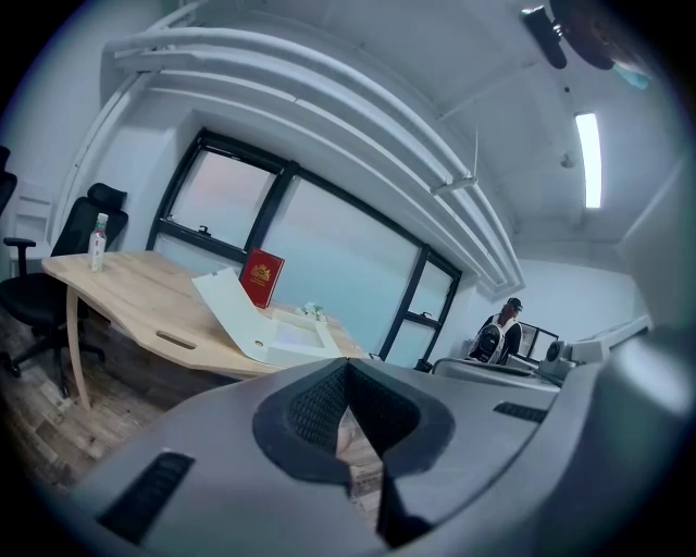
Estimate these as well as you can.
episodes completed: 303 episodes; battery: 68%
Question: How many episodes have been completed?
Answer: 303 episodes

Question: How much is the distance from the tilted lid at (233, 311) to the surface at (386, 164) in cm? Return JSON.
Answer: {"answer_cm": 143}

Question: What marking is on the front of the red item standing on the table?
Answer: A gold crest-like emblem with lettering

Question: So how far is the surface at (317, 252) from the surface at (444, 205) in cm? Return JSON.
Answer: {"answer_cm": 130}

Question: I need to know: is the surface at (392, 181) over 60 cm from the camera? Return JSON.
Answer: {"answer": true}

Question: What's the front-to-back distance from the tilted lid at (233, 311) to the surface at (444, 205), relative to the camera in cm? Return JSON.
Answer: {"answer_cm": 89}

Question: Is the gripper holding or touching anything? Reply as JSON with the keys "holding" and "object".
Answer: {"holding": false, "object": null}

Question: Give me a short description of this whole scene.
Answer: A fisheye view from a gripper shows a room with a light wooden table, a black office chair and wide dark-framed windows. On the table are a bottle, an open white box and a red book-like item with a gold emblem. A person in dark clothes and a cap is in the background on the right, and white pipes run along the top of the wall.

